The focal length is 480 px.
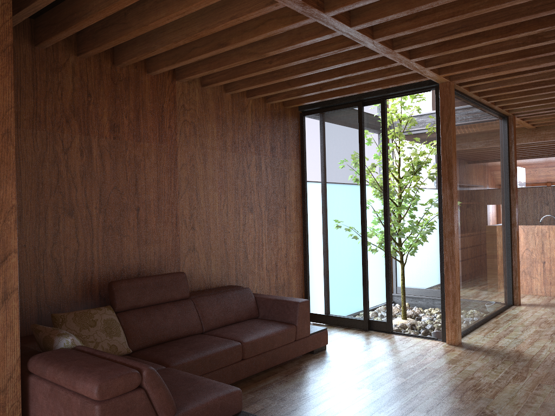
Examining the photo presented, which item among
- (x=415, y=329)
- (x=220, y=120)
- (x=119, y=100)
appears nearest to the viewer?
(x=119, y=100)

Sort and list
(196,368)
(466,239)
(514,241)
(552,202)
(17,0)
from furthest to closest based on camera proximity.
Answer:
(552,202) > (514,241) > (466,239) > (196,368) > (17,0)

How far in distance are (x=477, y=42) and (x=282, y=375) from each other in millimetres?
2699

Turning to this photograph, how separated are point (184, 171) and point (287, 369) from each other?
1778 millimetres

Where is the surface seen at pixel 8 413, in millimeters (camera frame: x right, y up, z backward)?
(-1222, -895, -2120)

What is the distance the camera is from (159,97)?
3.80 metres

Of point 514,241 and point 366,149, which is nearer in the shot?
point 366,149

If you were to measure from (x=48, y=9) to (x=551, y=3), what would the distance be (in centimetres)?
295

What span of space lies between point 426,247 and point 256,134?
3.13 metres

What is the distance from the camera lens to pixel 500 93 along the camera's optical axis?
4674 millimetres

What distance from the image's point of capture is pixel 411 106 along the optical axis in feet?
17.9

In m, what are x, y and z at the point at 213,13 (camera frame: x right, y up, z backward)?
(-0.42, 1.16, -2.83)

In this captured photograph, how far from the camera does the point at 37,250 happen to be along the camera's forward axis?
305cm

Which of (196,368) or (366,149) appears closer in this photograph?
(196,368)

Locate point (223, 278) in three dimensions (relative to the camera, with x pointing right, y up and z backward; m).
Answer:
(-0.55, -0.60, -4.29)

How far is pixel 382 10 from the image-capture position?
2753mm

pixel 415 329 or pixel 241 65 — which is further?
pixel 415 329

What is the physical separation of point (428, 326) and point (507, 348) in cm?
126

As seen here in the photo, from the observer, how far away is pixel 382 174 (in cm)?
468

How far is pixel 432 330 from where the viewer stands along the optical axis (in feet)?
17.1

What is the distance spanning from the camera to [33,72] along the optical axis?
3055 millimetres

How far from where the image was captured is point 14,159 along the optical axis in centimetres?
216

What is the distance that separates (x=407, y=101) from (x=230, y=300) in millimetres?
4162
